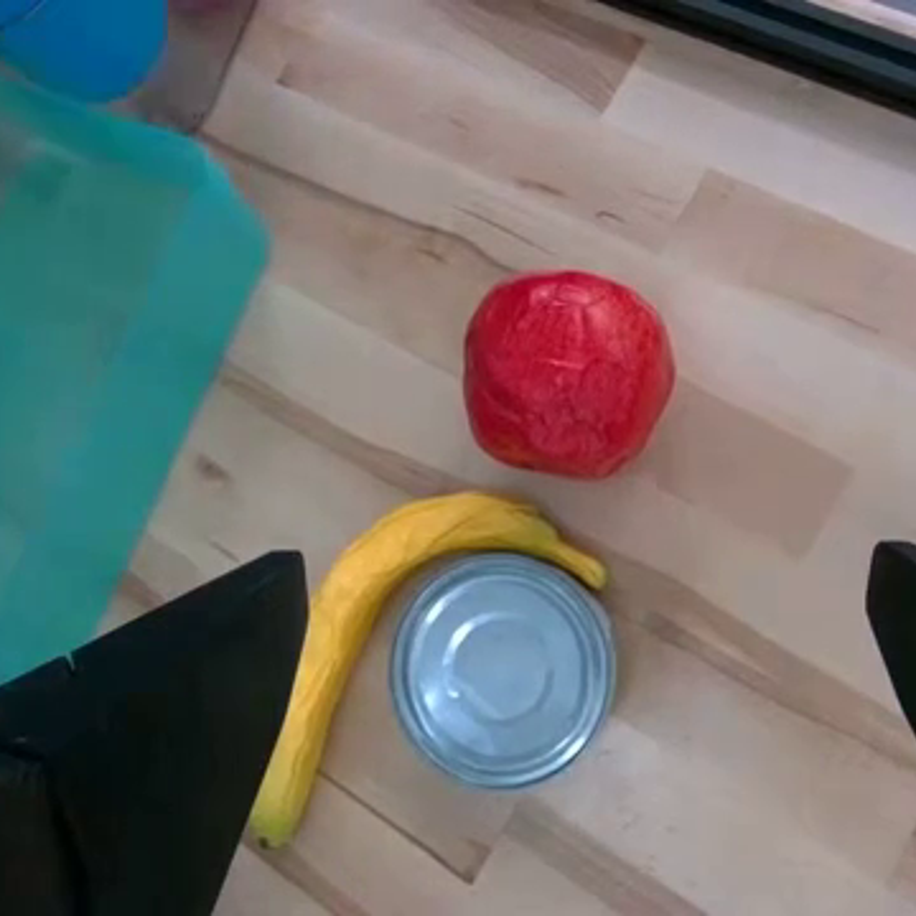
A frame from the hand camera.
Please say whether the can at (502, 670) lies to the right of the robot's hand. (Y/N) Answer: N
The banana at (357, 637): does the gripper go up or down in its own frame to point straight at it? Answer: down
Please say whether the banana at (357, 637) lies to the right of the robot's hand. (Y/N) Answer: N
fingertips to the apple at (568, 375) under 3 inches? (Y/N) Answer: N
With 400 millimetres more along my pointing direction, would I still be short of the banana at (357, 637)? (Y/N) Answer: N
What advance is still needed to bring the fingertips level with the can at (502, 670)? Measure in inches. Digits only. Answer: 6.6
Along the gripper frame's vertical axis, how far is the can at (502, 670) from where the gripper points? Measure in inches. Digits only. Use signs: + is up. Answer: -5.0
